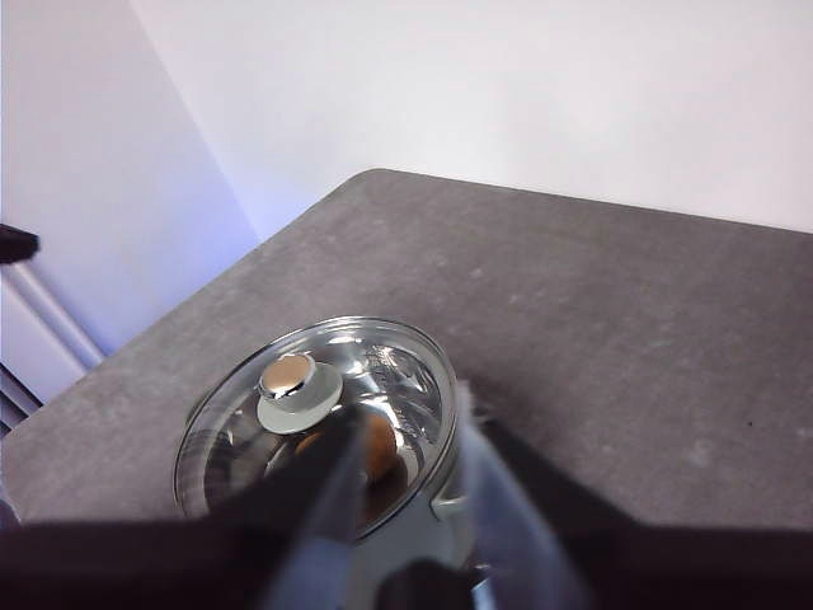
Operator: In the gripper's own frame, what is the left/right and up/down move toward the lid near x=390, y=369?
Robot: 2.4 centimetres left, 18.1 centimetres down
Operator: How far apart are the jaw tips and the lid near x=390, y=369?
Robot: ~40.9 centimetres
